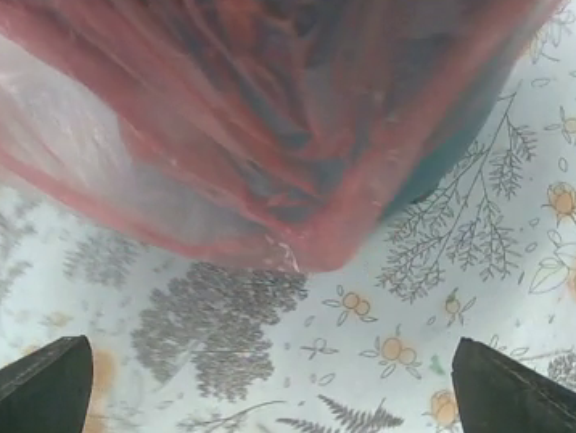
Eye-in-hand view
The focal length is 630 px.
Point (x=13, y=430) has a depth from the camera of 103 mm.
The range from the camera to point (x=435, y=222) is 380 mm.
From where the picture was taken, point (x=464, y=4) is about 143 mm away.
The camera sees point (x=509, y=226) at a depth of 374 mm.
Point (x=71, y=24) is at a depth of 134 mm.
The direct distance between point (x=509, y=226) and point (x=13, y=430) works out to 325 mm.
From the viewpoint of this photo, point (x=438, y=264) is 372 mm away.
